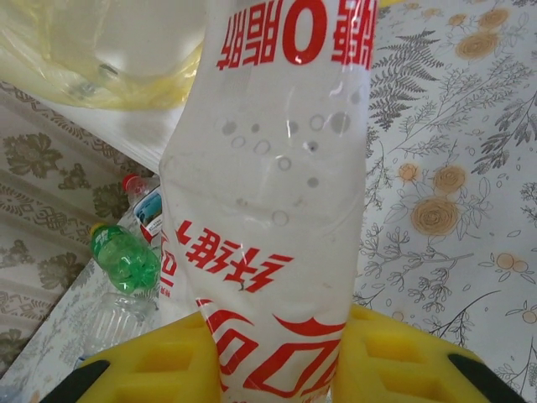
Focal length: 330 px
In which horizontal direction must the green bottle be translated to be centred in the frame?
Right.
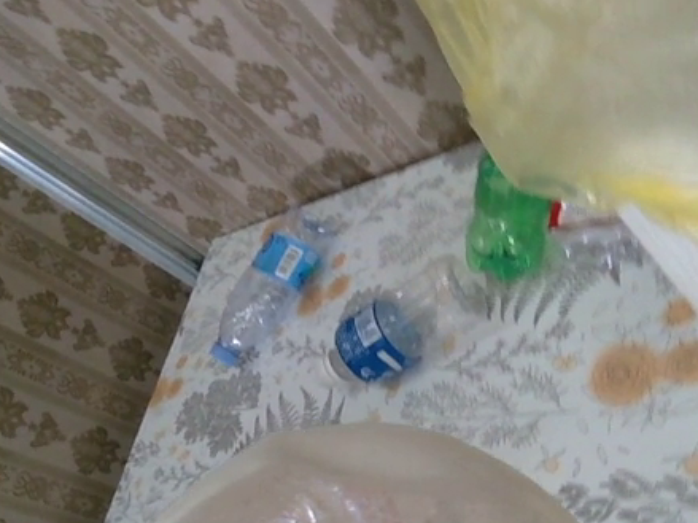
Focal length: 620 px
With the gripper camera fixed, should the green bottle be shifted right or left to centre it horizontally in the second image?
Left.
